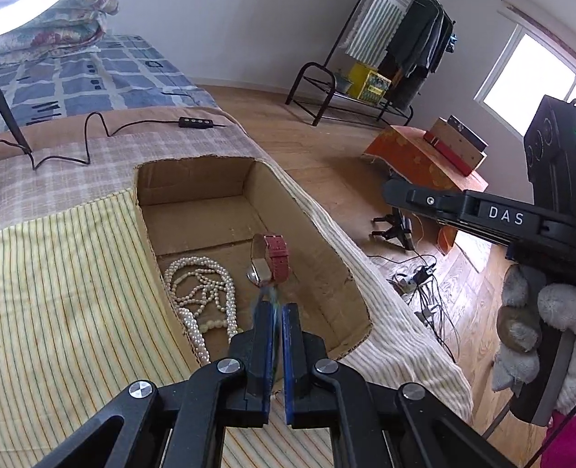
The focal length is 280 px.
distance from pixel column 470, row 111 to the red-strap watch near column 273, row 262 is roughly 3.3 m
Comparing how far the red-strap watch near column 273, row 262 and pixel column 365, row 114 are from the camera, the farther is pixel column 365, row 114.
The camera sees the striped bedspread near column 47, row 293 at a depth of 0.2 m.
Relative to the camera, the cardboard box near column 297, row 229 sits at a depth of 0.3 m.
